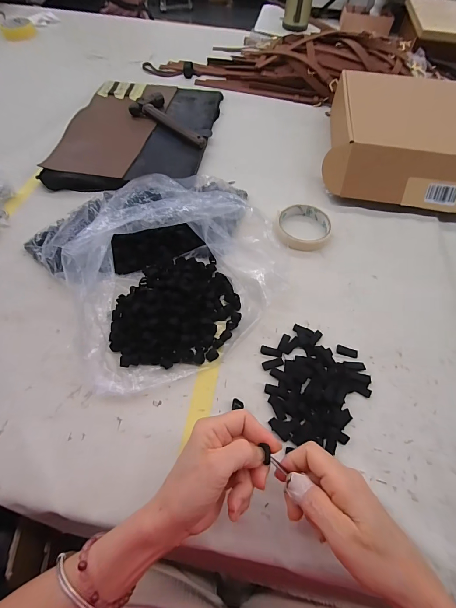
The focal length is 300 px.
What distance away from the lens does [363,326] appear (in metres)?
0.399

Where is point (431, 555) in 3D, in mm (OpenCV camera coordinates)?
(186, 231, 277)

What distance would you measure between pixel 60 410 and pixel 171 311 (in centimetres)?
15.9

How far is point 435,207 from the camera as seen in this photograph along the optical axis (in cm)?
50.8

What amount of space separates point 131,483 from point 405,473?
27.6 cm

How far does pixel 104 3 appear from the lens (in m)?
1.215

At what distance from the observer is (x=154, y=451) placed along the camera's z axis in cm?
31.1

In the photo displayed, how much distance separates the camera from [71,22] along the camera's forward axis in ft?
2.985

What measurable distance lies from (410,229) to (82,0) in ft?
6.009

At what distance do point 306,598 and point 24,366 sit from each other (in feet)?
1.381

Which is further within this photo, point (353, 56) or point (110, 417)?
point (353, 56)

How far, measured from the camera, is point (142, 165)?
0.539 metres

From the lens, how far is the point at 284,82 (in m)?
0.717

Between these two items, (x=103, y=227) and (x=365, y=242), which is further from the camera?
(x=365, y=242)

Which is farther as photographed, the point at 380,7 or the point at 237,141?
the point at 380,7

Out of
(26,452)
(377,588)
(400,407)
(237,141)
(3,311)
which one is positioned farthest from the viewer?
(237,141)

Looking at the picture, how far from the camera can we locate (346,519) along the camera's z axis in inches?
8.25

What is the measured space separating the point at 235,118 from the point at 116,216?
0.488 meters

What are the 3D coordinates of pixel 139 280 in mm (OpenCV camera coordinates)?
(-118, -31, 403)

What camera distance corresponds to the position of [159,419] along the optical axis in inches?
12.96

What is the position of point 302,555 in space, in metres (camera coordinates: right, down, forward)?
(0.066, 0.224, 0.270)

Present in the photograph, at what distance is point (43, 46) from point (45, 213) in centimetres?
66.8

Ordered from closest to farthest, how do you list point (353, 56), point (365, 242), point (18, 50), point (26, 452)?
point (26, 452), point (365, 242), point (353, 56), point (18, 50)
